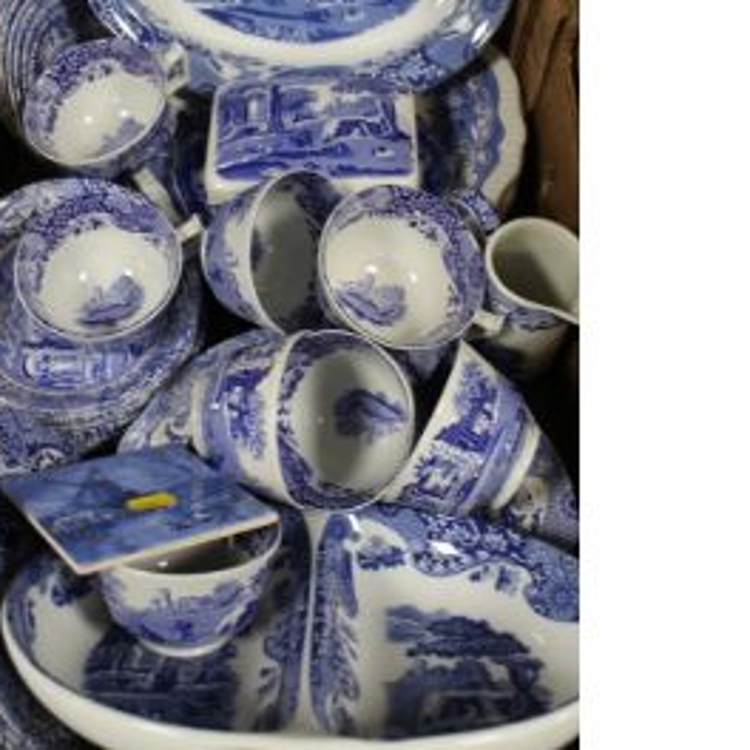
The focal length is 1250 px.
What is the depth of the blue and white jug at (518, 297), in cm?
106.6
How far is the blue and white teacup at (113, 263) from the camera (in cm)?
109.7
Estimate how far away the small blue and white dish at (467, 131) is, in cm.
122.8
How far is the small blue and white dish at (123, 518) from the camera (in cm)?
87.0
